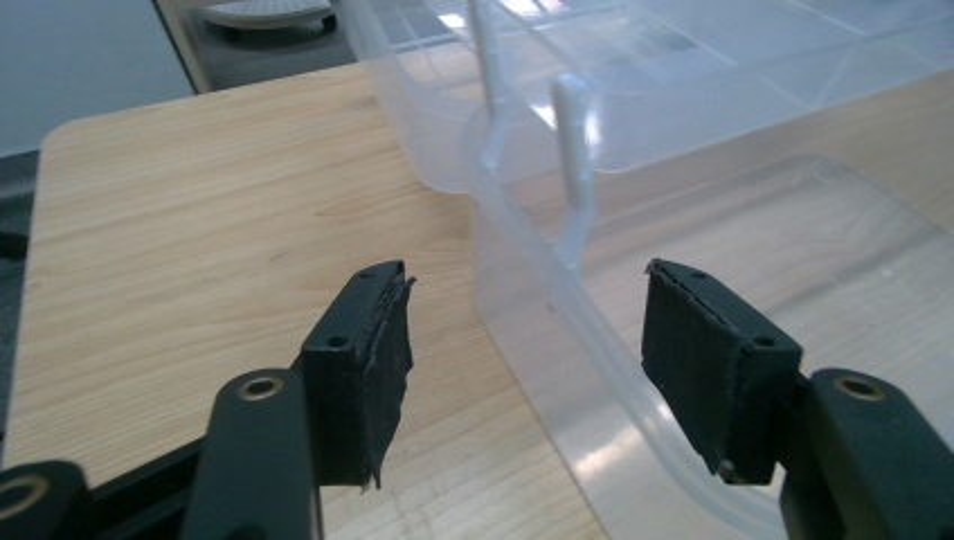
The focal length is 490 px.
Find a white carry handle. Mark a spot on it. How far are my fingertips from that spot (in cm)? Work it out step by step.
Where the fingertips would meet: at (522, 297), depth ≈ 11.2 cm
White carry handle: at (570, 91), depth ≈ 14.1 cm
Ahead = object depth - fingertip depth = 14.1 - 11.2 = 2.9 cm
Right of the fingertips ≈ 1.7 cm
Down from the fingertips ≈ -5.8 cm
Distance = √(ahead² + right² + down²) = √(2.9² + 1.7² + (-5.8)²) = 6.7 cm
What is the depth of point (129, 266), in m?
0.279
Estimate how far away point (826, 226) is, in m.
0.316
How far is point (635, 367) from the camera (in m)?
0.128
